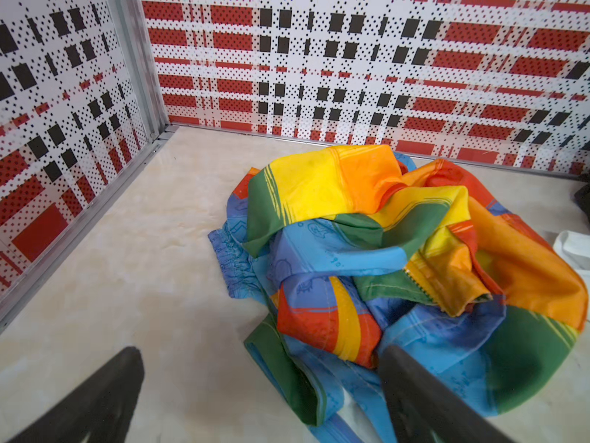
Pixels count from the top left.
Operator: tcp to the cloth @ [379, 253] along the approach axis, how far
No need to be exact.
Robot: About 77 millimetres.
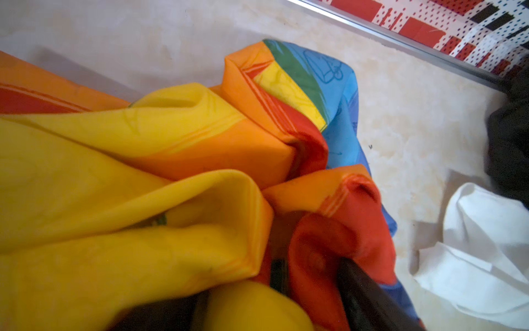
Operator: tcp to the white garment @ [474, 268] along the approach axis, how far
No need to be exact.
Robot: About 42 millimetres.
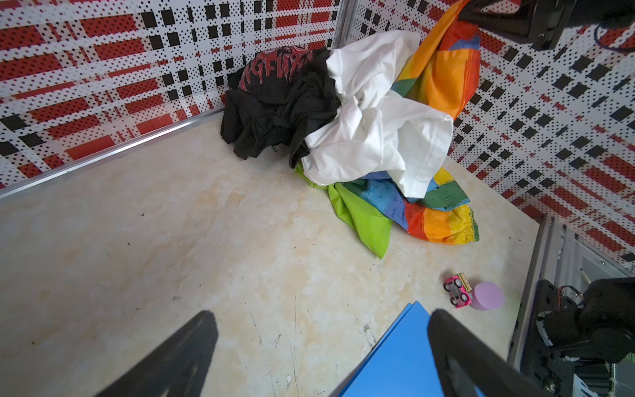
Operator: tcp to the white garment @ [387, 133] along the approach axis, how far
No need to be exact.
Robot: About 266 millimetres.
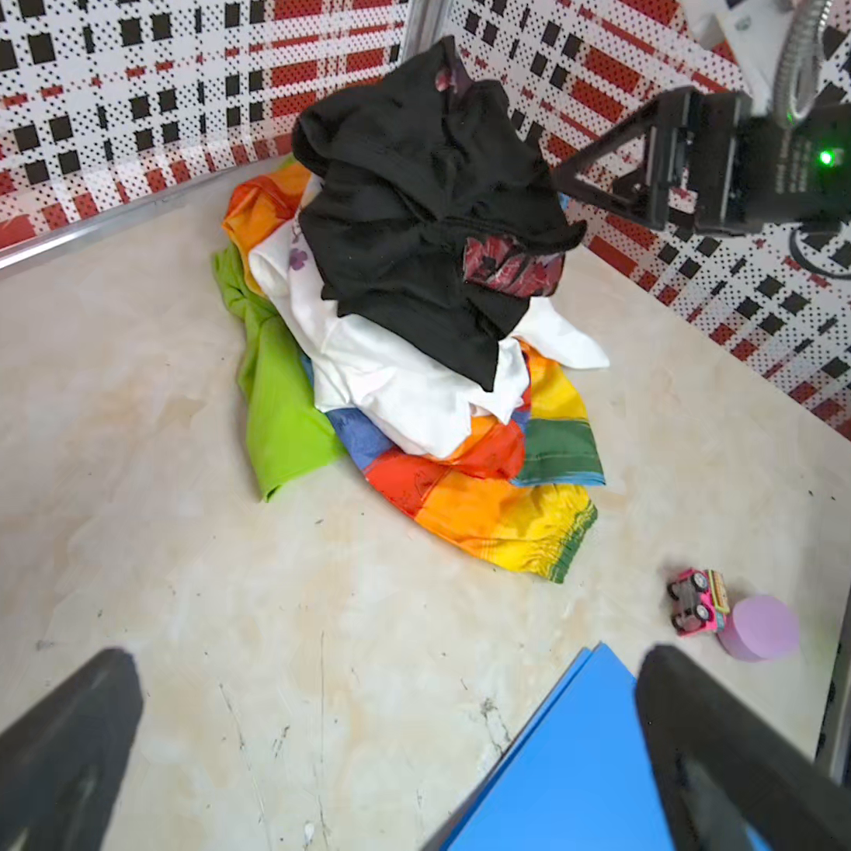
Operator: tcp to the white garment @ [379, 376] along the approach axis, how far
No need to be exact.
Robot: About 287 millimetres.
